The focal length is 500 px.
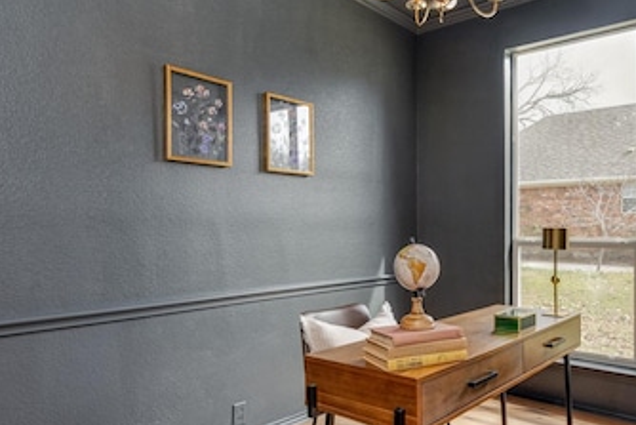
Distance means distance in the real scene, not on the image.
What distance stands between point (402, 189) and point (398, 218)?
232 mm

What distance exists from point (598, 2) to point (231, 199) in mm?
2646

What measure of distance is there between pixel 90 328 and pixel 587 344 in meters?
2.87

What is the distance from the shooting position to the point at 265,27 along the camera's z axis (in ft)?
10.3

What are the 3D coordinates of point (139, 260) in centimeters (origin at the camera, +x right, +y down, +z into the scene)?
(-80, 23, 261)

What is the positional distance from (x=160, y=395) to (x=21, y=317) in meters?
0.73

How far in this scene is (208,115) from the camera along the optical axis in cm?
287

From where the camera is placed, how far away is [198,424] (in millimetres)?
2781

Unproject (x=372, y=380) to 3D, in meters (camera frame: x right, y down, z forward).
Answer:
(0.16, 0.48, 1.43)

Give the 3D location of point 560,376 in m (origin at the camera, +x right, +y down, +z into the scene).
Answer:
(1.66, 1.12, 3.13)

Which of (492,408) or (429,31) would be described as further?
(429,31)

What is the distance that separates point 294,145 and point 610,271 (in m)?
2.20

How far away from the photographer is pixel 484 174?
364 centimetres

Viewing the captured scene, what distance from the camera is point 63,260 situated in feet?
7.87

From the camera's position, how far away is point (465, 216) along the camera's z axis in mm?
3752

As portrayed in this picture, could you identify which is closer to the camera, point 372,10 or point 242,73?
point 242,73

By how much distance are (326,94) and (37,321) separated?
2.06m

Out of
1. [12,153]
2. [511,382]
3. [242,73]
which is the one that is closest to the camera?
[511,382]

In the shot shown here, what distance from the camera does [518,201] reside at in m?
3.52

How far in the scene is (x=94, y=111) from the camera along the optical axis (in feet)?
8.23

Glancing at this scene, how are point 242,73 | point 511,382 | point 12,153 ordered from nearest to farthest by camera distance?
point 511,382 → point 12,153 → point 242,73

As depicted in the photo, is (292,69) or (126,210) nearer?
(126,210)

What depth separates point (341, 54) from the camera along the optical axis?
3559 millimetres
